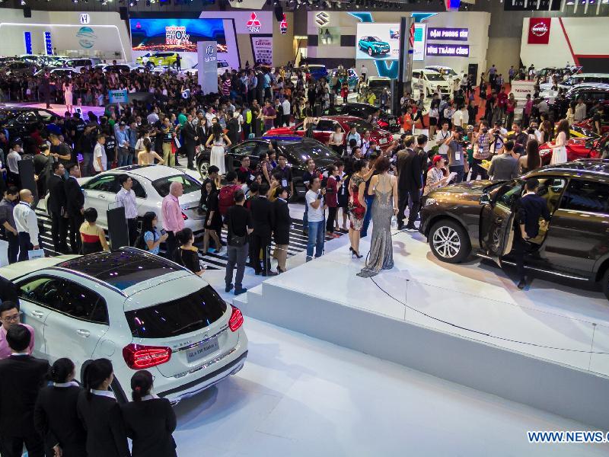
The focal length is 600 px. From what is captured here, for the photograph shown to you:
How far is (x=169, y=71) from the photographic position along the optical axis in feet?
108

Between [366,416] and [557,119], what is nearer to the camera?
[366,416]

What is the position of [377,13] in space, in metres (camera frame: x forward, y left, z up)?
(37.28, -4.59, 13.44)

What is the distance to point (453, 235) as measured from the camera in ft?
28.1

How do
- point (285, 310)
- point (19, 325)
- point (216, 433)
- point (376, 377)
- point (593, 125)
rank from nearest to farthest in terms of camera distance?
point (19, 325)
point (216, 433)
point (376, 377)
point (285, 310)
point (593, 125)

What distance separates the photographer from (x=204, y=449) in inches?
215

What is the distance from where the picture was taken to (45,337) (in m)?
5.87

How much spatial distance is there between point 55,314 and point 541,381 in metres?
4.92

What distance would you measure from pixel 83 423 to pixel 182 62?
38257 millimetres

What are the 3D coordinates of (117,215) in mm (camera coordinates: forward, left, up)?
(9047, 2834, 190)

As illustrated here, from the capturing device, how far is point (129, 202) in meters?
9.47

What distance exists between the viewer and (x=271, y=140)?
43.8ft

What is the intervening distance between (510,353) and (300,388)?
226cm

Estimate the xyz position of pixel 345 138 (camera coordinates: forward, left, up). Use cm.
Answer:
(1552, -108, 235)

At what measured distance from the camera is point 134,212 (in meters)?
9.59

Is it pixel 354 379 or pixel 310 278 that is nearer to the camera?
pixel 354 379

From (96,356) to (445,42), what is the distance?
3103 cm

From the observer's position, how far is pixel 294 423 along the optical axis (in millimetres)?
5875

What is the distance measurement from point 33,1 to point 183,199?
42002 millimetres

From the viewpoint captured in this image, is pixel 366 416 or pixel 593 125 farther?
pixel 593 125

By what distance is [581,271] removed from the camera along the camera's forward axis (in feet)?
24.1

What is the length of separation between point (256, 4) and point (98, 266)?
2163 cm

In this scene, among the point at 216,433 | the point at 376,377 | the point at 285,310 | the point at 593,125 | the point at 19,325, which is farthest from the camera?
the point at 593,125
